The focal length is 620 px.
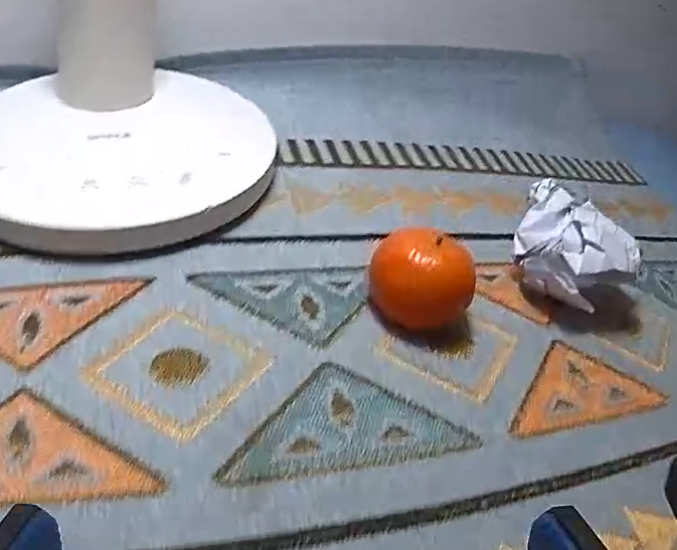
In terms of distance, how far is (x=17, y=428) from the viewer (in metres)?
0.16

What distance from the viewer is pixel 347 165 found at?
1.033 ft

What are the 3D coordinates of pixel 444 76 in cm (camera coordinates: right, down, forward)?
(7.2, -13.4, 40.0)

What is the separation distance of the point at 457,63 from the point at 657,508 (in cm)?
31.5

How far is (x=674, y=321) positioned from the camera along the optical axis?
27.7cm

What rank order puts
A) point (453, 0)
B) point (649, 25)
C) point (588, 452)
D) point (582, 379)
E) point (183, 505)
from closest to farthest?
point (183, 505), point (588, 452), point (582, 379), point (453, 0), point (649, 25)

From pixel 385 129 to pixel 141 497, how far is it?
265mm

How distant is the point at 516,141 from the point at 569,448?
0.804 feet

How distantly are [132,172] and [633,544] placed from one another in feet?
0.77

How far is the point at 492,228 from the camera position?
0.979 ft

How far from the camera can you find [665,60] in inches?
17.94

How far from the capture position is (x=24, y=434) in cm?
15.9

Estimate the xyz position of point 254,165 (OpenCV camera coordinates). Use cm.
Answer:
(-3.6, -4.8, 26.4)

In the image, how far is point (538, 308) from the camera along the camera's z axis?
0.846 ft

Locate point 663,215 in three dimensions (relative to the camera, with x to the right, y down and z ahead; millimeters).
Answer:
(214, -43, 368)

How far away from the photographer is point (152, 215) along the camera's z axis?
0.735 ft

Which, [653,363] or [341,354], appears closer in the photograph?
[341,354]

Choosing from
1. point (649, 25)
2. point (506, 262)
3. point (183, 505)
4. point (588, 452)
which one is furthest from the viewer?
point (649, 25)

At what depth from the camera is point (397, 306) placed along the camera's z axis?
8.59 inches

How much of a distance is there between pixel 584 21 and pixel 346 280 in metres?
0.32

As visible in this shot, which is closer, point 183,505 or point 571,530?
point 571,530

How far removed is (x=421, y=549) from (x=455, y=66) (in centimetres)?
33.3
